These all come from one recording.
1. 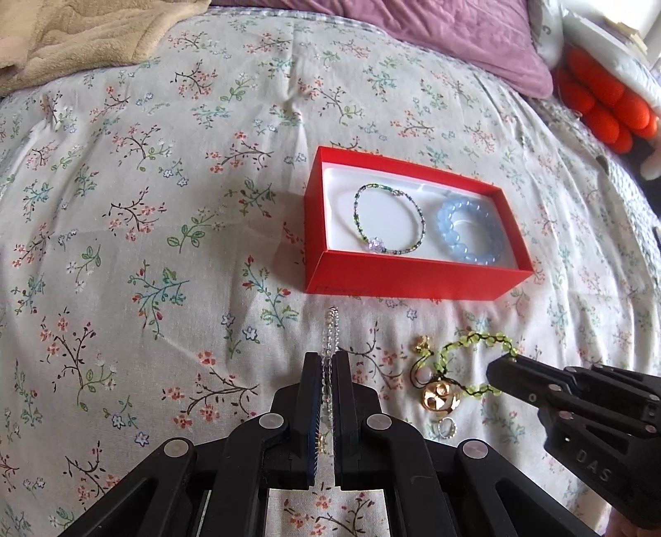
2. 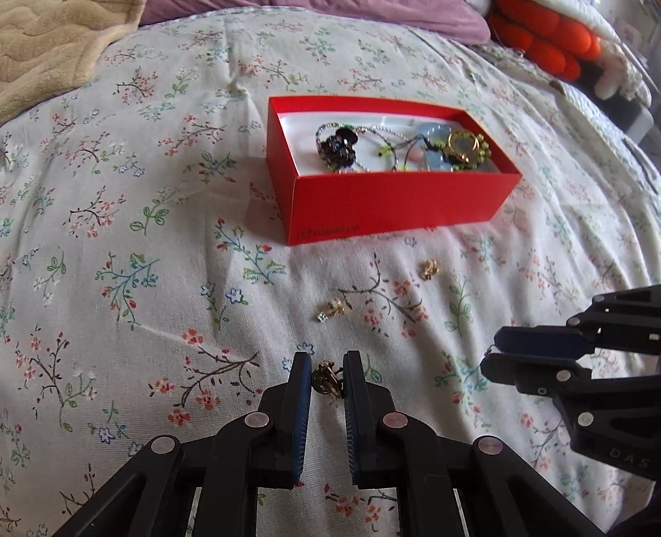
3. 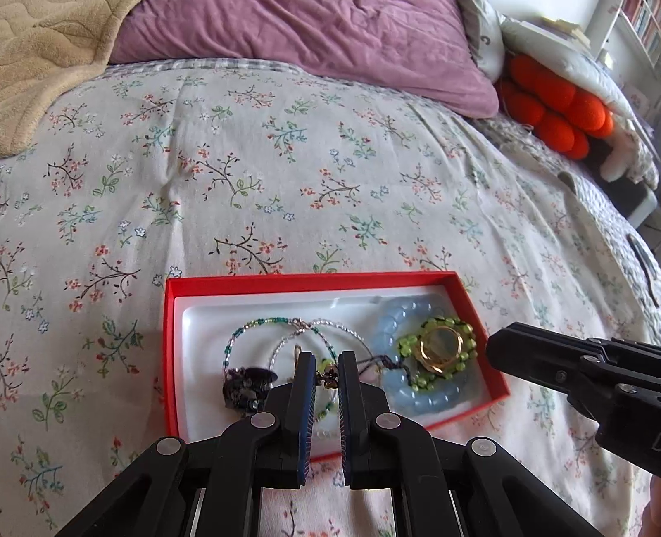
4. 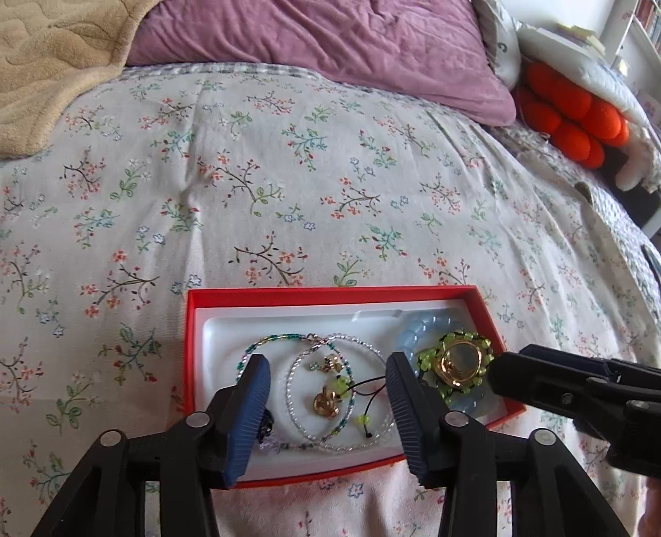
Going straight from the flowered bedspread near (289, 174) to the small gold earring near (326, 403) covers 20.6 cm.
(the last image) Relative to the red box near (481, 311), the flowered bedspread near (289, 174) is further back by 8.6 cm.
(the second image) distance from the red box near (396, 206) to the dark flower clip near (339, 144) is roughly 5.3 cm
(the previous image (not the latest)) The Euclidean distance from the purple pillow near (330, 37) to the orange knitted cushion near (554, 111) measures 61.7 cm.
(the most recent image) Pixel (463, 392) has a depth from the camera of 15.9 cm.
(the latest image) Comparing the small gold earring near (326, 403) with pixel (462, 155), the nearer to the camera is the small gold earring near (326, 403).
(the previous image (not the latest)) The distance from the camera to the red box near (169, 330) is 12.4 cm.
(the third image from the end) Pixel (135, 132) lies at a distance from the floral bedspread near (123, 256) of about 14.4 cm.
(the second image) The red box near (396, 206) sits 18.7 cm from the camera.
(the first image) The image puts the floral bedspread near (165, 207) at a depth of 21.1 cm.
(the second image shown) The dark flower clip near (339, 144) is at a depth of 17.4 cm.
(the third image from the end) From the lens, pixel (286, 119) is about 19.4 cm away.
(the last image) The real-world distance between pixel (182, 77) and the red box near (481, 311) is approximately 42.2 cm.
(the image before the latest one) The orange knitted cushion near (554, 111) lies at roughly 55.4 cm from the camera.
